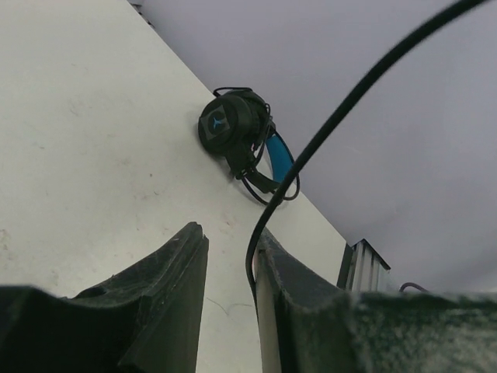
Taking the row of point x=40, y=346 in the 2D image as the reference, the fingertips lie above it.
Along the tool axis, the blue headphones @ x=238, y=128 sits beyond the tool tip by 32.0 centimetres.
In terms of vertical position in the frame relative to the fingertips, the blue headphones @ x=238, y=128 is further up.
